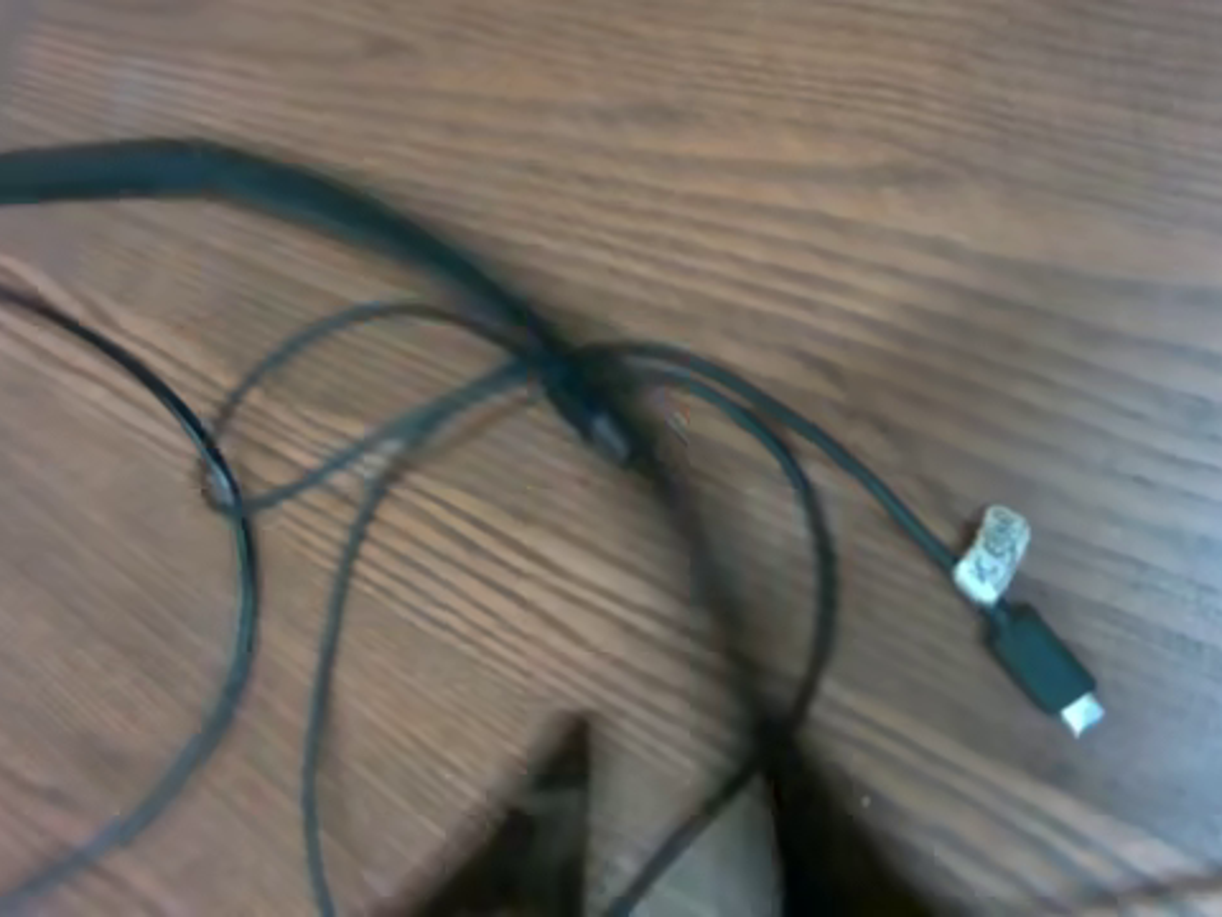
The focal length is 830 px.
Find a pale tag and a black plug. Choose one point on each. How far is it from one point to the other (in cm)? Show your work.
Pale tag: pixel (991, 551), depth ≈ 18.3 cm
Black plug: pixel (1045, 676), depth ≈ 17.2 cm
Gap in the image plane ≈ 2.6 cm
Depth gap = 18.3 − 17.2 = 1.1 cm
Distance = √(gap in the image plane² + depth gap²) = √(2.6² + 1.1²) = 2.8 cm
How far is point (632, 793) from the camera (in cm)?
21.0
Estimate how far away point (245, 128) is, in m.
0.290
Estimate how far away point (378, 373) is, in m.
0.256
